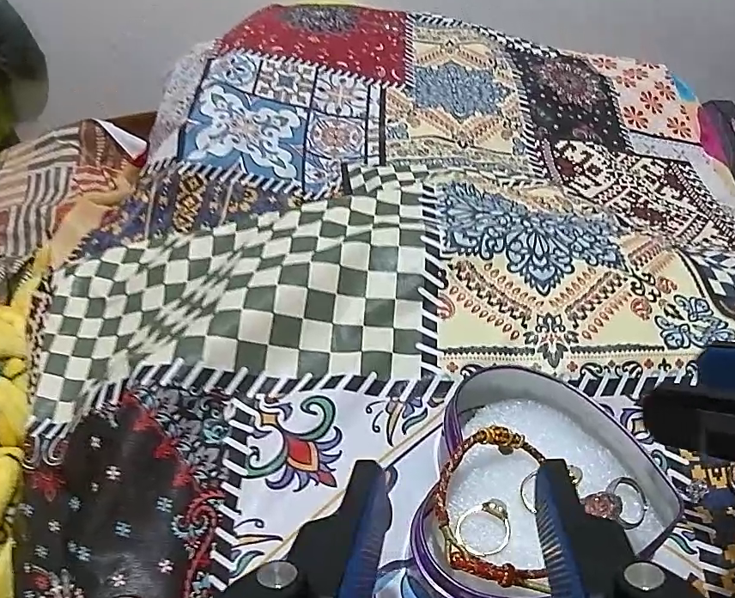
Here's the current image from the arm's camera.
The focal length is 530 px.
What's the camera's distance to pixel (512, 148)? I need it in metres. Roughly is fine. Just the number.
Answer: 0.57
How much distance separates the camera from pixel (705, 529)? I need it in metres. Roughly is fine. Just the number.
Answer: 0.18
Which is further off, pixel (395, 133) or pixel (490, 528)?
Answer: pixel (395, 133)
